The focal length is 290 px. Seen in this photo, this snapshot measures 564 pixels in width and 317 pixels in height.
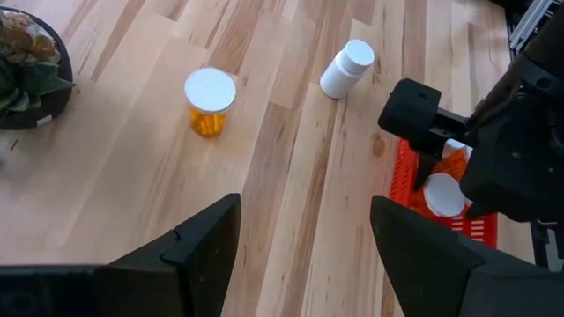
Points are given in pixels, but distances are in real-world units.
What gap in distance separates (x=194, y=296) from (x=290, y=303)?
0.240 m

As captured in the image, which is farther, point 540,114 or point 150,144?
point 150,144

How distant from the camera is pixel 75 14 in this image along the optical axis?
31.1cm

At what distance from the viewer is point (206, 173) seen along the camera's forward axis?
296 millimetres

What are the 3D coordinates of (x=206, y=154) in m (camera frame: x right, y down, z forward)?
(-0.082, -0.007, 0.302)

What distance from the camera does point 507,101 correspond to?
190mm

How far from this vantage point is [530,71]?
18.1cm

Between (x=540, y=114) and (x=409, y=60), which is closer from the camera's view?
(x=540, y=114)

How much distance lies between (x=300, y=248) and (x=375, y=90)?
24.4 centimetres

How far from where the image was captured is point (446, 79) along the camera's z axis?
0.450 meters

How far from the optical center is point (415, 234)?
3.05 inches

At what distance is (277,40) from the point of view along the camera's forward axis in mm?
379

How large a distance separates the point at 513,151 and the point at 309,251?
0.648 feet

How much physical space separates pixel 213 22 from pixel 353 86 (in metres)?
0.201

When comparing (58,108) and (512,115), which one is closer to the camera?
(512,115)

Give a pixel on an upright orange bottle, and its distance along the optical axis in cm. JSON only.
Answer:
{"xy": [210, 99], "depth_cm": 25.2}

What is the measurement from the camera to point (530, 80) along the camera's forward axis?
0.180 meters

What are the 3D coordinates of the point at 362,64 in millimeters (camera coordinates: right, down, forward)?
(86, -106, 312)
